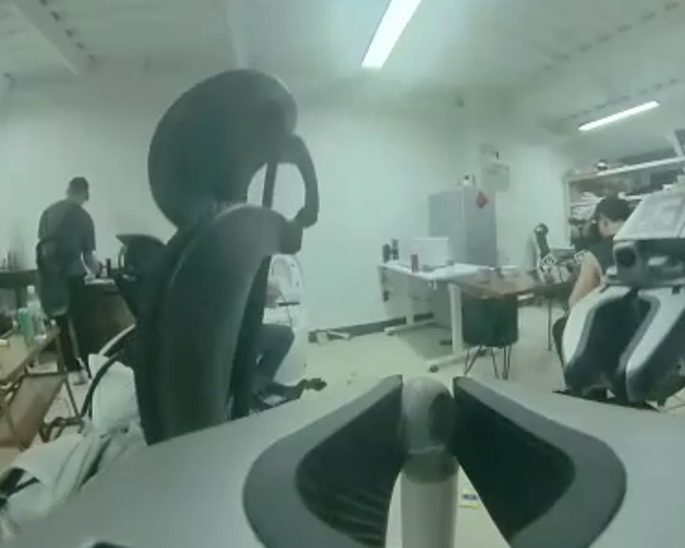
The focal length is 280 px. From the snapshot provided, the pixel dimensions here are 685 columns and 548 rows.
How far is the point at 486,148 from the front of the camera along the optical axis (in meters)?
2.87

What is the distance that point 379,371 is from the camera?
7.182 feet

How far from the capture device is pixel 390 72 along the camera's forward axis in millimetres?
2613

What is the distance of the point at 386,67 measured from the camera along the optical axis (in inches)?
98.92

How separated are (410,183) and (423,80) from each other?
4.269 ft

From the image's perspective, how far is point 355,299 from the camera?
2961 mm

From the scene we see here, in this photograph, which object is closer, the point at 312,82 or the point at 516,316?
the point at 516,316

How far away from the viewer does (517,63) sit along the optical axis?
2.06 metres

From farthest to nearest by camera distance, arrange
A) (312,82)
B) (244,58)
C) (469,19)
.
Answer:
(312,82), (244,58), (469,19)

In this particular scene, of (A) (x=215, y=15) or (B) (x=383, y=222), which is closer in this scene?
(A) (x=215, y=15)

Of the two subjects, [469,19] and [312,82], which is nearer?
[469,19]

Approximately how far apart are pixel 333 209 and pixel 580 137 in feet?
13.76

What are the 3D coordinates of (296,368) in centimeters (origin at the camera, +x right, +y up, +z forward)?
(-36.7, -71.9, 220.0)

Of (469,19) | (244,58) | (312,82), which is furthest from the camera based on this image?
(312,82)

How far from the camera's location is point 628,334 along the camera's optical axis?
15.0 centimetres

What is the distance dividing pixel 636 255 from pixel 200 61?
354.0 centimetres

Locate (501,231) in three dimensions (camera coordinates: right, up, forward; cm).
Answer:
(194.1, 49.9, 303.4)

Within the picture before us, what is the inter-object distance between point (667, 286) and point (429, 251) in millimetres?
2115

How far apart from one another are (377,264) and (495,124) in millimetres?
2391

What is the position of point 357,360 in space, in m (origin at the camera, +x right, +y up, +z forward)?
(0.107, -0.748, 2.424)

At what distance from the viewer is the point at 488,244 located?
2.57 metres

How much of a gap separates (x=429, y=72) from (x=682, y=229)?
3.35 metres

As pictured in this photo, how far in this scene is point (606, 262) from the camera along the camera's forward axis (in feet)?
2.85
